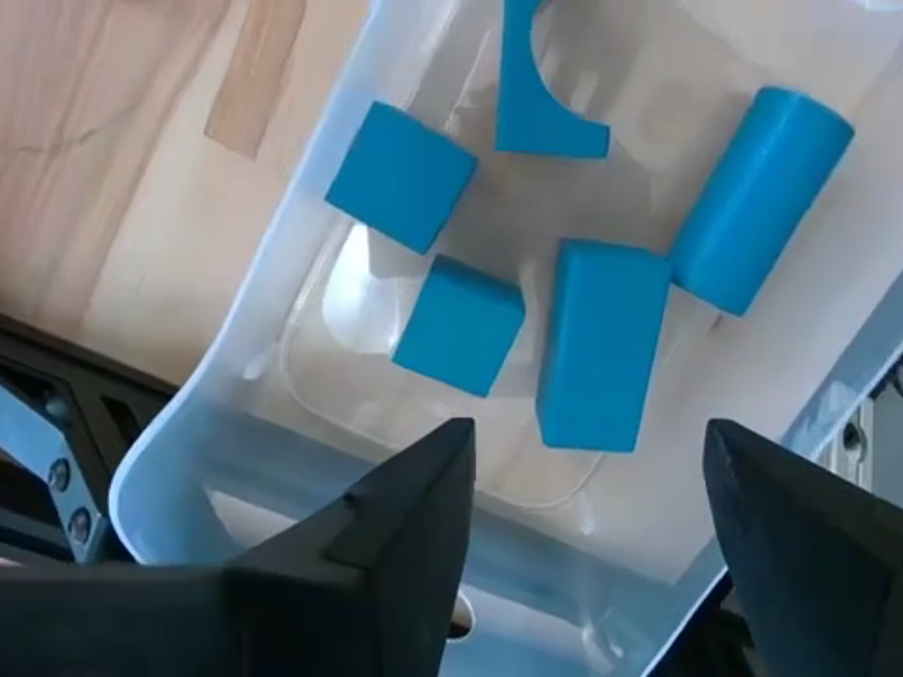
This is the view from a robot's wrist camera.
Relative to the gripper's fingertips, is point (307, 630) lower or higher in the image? lower
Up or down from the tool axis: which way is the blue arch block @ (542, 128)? up
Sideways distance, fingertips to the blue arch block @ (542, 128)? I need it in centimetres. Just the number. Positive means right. -1.1
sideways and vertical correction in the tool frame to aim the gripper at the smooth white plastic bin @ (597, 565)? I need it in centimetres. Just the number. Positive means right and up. [1.1, -10.9]
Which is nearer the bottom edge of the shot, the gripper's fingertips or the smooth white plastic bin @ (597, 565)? the smooth white plastic bin @ (597, 565)
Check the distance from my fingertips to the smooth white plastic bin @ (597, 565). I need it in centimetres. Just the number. 14.8
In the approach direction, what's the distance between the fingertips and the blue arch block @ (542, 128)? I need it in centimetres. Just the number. 7.2
